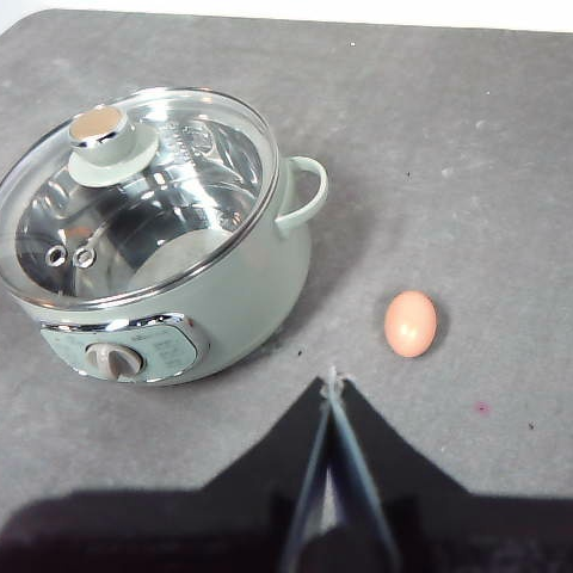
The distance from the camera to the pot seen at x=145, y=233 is 0.539 metres.
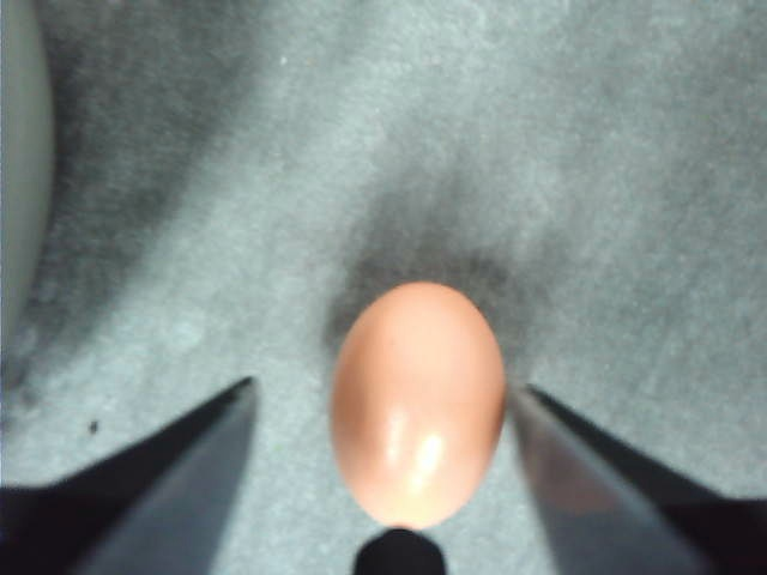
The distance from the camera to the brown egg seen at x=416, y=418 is 0.119 metres.
